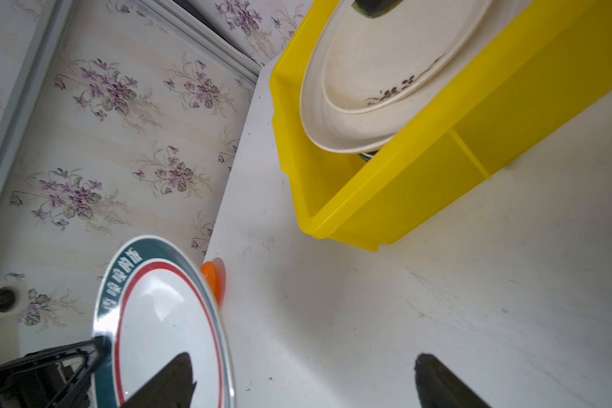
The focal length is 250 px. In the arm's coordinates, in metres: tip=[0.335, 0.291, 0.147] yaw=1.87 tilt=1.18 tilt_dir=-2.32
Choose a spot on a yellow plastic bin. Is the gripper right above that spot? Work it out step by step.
Yellow plastic bin: at (572, 47)
Where the gripper would land: (453, 362)
Offset right in the picture ≈ 0.111 m
Offset up in the picture ≈ 0.125 m
Picture right, in the arm's axes = (cos(yaw), sin(yaw)) = (cos(1.87), sin(1.87)) = (-0.295, 0.956)
Picture up, in the arm's axes = (-sin(yaw), cos(yaw)) = (-0.956, -0.295)
Move = offset right * picture right + offset up * picture up = 0.111 * (-0.295, 0.956) + 0.125 * (-0.956, -0.295) = (-0.152, 0.069) m
Target = tip + move = (0.335, 0.291) + (-0.152, 0.069) = (0.183, 0.360) m
Distance to move = sqrt((-0.152)^2 + 0.069^2) = 0.167 m
Lined up (within 0.02 m)? 0.167 >= 0.02, so no
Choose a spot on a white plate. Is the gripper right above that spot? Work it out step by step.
White plate: at (155, 311)
Where the gripper would land: (453, 362)
Offset right in the picture ≈ -0.148 m
Offset up in the picture ≈ 0.034 m
Picture right, in the arm's axes = (cos(yaw), sin(yaw)) = (cos(1.87), sin(1.87)) = (-0.295, 0.956)
Picture up, in the arm's axes = (-sin(yaw), cos(yaw)) = (-0.956, -0.295)
Move = offset right * picture right + offset up * picture up = -0.148 * (-0.295, 0.956) + 0.034 * (-0.956, -0.295) = (0.011, -0.152) m
Target = tip + move = (0.335, 0.291) + (0.011, -0.152) = (0.346, 0.139) m
Distance to move = sqrt(0.011^2 + (-0.152)^2) = 0.152 m
Lined up (within 0.02 m)? 0.152 >= 0.02, so no
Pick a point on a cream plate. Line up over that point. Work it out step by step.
Cream plate: at (345, 133)
Where the gripper would land: (453, 362)
Offset right in the picture ≈ -0.028 m
Offset up in the picture ≈ 0.182 m
Picture right, in the arm's axes = (cos(yaw), sin(yaw)) = (cos(1.87), sin(1.87)) = (-0.295, 0.956)
Picture up, in the arm's axes = (-sin(yaw), cos(yaw)) = (-0.956, -0.295)
Move = offset right * picture right + offset up * picture up = -0.028 * (-0.295, 0.956) + 0.182 * (-0.956, -0.295) = (-0.166, -0.080) m
Target = tip + move = (0.335, 0.291) + (-0.166, -0.080) = (0.169, 0.211) m
Distance to move = sqrt((-0.166)^2 + (-0.080)^2) = 0.184 m
Already lined up (within 0.02 m)? 0.184 >= 0.02, so no
